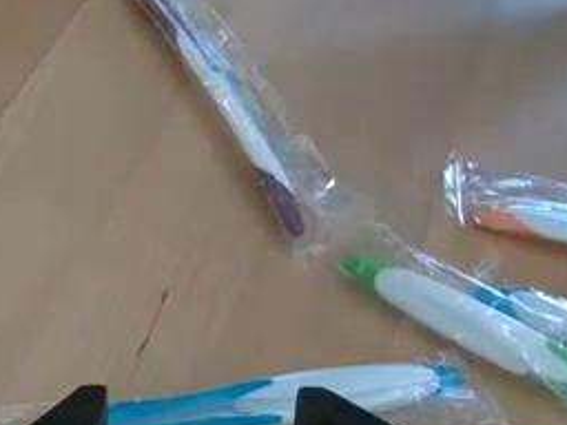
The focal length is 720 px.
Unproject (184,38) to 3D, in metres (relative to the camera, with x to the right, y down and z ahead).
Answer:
(-0.035, -0.059, 0.251)

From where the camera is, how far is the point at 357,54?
281mm

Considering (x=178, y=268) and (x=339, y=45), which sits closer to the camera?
(x=178, y=268)

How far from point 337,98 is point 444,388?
0.11 meters

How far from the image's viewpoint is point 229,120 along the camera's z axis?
0.24m

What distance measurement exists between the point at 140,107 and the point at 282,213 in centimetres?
6.0

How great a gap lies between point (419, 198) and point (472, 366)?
0.194 ft

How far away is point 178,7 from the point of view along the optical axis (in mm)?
262

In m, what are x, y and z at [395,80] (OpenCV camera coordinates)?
(0.038, -0.046, 0.278)

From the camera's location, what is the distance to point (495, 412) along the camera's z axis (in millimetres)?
214

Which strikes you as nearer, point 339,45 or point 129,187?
point 129,187

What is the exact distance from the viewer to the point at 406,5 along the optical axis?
303 millimetres

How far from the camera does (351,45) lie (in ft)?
0.93

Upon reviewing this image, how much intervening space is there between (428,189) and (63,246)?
0.403 ft

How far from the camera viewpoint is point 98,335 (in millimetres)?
192

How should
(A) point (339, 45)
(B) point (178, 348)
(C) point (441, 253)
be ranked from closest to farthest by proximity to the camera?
(B) point (178, 348)
(C) point (441, 253)
(A) point (339, 45)

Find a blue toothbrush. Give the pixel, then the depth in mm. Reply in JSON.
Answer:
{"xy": [171, 412], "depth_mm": 176}

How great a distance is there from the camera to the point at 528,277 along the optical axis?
24.5cm
